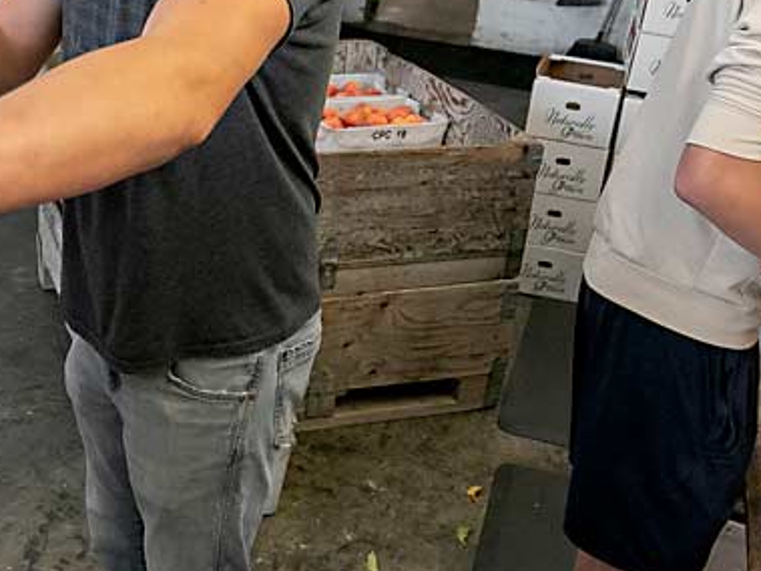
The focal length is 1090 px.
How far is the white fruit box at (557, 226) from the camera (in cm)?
423.0
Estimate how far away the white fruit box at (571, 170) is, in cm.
406.2
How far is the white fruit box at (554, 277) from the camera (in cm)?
432.0
